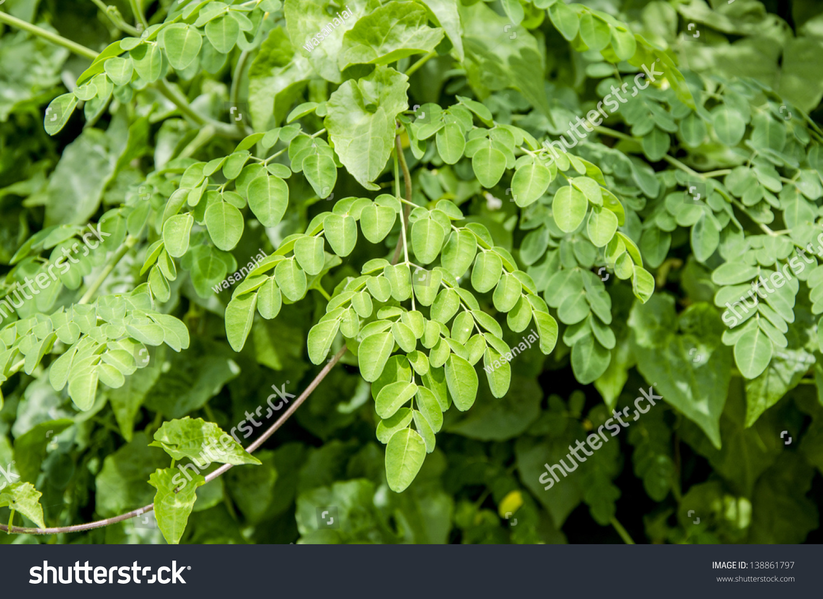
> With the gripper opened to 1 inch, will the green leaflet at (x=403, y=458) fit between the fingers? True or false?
true
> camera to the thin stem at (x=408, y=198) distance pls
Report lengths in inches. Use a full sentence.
In this image, the depth of the thin stem at (x=408, y=198) is roughly 13 inches.
